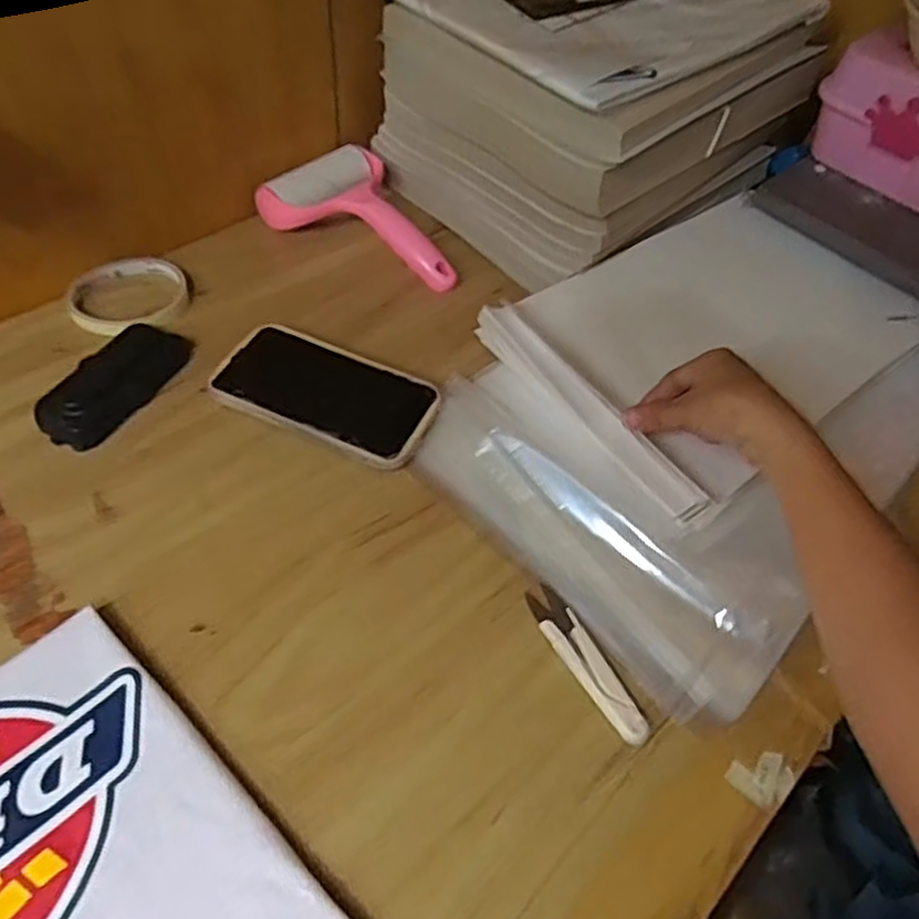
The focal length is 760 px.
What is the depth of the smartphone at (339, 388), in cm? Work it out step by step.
Edges: (229, 356), (426, 434)
Real size across the line of sight ≈ 15.6 cm
Size in the image = √((426 - 229)² + (434 - 356)²) = 212 px
Depth = focal length × real size / size in the image = 760 × 15.6 / 212 = 55.9 cm
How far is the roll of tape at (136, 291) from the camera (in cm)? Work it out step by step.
Edges: (67, 311), (191, 281)
Real size across the line of sight ≈ 10.2 cm
Size in the image = √((191 - 67)² + (311 - 281)²) = 128 px
Depth = focal length × real size / size in the image = 760 × 10.2 / 128 = 60.6 cm
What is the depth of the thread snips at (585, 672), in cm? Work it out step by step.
Edges: (528, 592), (639, 747)
Real size across the line of sight ≈ 11.1 cm
Size in the image = √((639 - 528)² + (747 - 592)²) = 191 px
Depth = focal length × real size / size in the image = 760 × 11.1 / 191 = 44.2 cm
